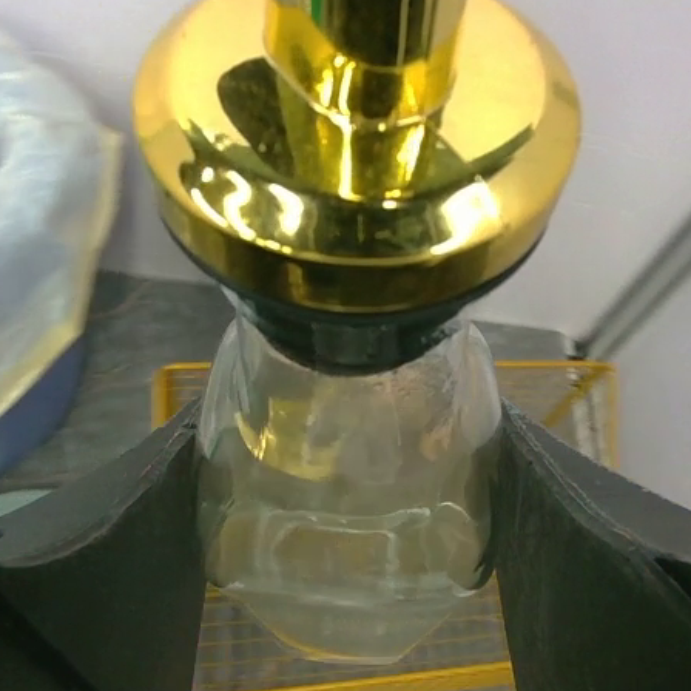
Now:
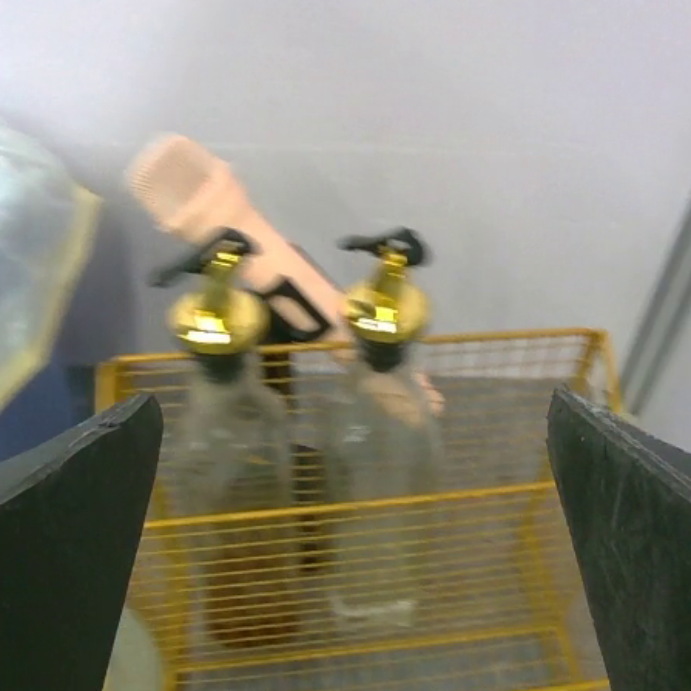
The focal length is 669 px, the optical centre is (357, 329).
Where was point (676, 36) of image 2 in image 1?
out of view
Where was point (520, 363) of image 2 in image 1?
[503, 309]
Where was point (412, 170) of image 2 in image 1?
hidden
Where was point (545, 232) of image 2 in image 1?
[557, 206]
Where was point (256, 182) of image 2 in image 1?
hidden
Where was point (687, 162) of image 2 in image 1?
out of view
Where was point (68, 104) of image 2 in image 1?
[86, 21]
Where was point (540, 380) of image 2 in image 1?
[518, 324]
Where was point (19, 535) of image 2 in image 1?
on the gripper
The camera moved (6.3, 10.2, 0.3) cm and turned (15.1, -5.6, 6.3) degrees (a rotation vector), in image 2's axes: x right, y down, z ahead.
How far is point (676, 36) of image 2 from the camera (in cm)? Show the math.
Match in image 1: out of view, so can't triangulate
Estimated depth ≈ 43.7 cm
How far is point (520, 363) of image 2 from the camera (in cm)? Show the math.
Match in image 1: (503, 309)
Lens distortion: small
Corrected for the turn = (503, 309) rotated by (-15.1, 5.6, -6.3) degrees = (585, 469)
Shift in y = 469 - 363 = 106 px
Pixels from centre = 469 - 329 = 140 px
Depth = (focal length × move down - pixels from centre × move ahead) / shift = (669 × 10.2 - 140 × 0.3) / 106 = (6823.8 - 42) / 106 = 6781.8 / 106 = 64.0 cm
